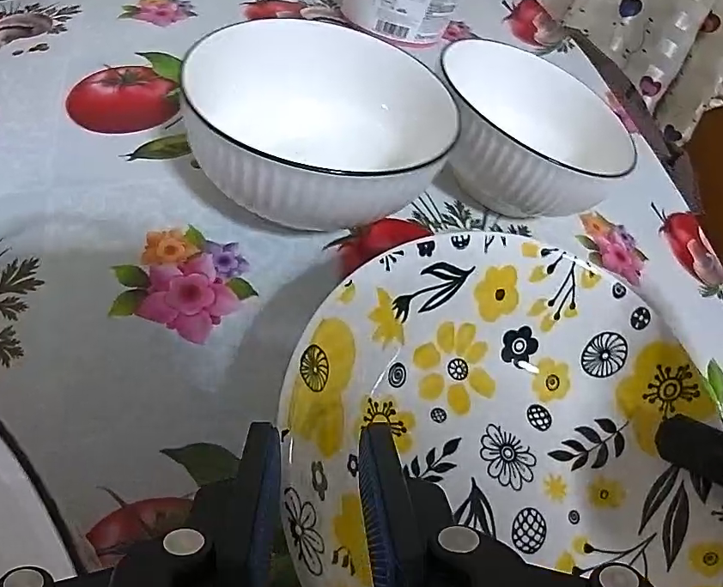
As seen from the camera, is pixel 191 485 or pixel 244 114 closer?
pixel 191 485

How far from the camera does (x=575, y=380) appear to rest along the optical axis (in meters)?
0.199

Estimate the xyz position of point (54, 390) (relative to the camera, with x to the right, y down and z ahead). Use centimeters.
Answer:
(-10.9, 3.4, 16.3)

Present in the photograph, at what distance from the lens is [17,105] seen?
0.240 metres

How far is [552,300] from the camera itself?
7.79 inches

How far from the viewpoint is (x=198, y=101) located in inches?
8.02

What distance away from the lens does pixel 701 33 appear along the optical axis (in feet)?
2.264

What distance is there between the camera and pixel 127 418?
167 mm

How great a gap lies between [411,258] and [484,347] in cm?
4.6

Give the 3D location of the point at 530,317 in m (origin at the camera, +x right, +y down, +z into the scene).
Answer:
(0.066, 0.009, 0.198)

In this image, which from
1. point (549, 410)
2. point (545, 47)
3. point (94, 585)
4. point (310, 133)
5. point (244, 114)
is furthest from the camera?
point (545, 47)

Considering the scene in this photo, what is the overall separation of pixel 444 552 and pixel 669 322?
26.7 centimetres

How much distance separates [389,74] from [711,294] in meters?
0.262

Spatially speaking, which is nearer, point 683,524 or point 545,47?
point 683,524

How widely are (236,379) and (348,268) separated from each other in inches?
2.89

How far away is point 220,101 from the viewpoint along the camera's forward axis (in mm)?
221

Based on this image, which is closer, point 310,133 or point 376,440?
point 376,440

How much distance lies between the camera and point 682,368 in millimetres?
183

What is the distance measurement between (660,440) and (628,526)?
0.035 m

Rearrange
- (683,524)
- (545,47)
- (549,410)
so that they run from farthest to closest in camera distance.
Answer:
1. (545,47)
2. (549,410)
3. (683,524)

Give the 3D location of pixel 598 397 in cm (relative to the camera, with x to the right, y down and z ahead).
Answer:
(9.7, 4.1, 19.6)

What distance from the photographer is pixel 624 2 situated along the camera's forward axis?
2.341 ft

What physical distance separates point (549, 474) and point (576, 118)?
21.6 cm
